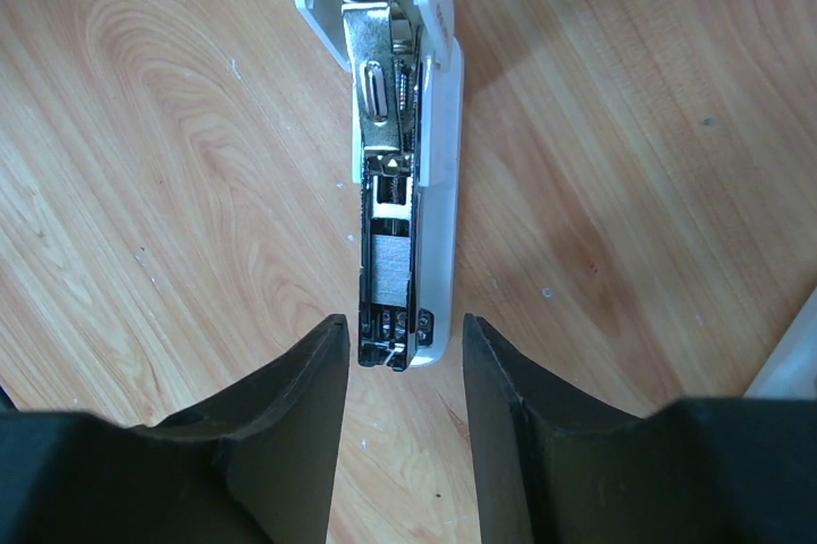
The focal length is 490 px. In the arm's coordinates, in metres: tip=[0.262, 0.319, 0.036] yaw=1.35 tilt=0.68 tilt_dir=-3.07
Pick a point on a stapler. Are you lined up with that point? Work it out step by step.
Stapler: pixel (390, 42)
Spot straight below the gripper: (385, 328)
Offset right in the picture ≈ 0.011 m
Offset up in the picture ≈ 0.076 m
Picture right, in the arm's axes = (cos(yaw), sin(yaw)) = (cos(1.35), sin(1.35)) = (0.219, 0.976)
Picture up, in the arm's axes = (-sin(yaw), cos(yaw)) = (-0.976, 0.219)
Move = offset right × picture right + offset up × picture up = 0.011 × (0.219, 0.976) + 0.076 × (-0.976, 0.219) = (-0.072, 0.027) m
New position = tip + move = (0.262, 0.319) + (-0.072, 0.027) = (0.190, 0.346) m
Length of the move = √((-0.072)² + 0.027²) = 0.077 m
Lined up (within 0.02 m)? 0.077 ≥ 0.02, so no
